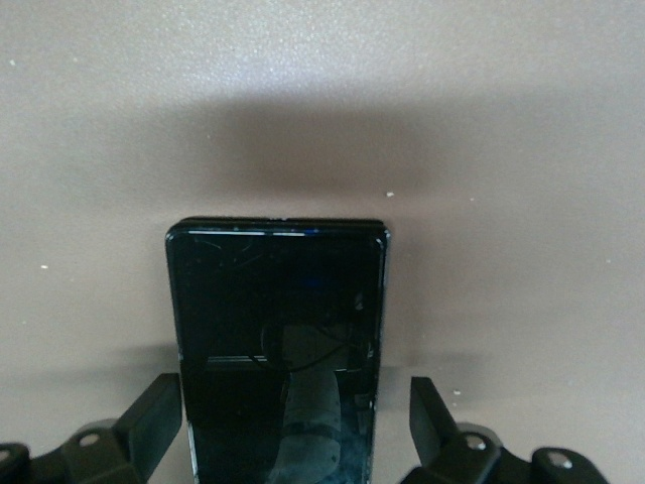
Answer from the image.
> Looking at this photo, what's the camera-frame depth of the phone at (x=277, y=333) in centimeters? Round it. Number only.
13
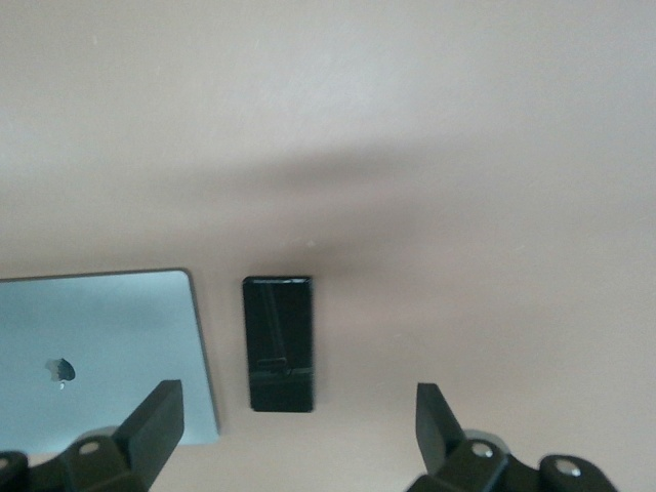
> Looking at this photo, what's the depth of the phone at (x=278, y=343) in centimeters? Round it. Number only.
42
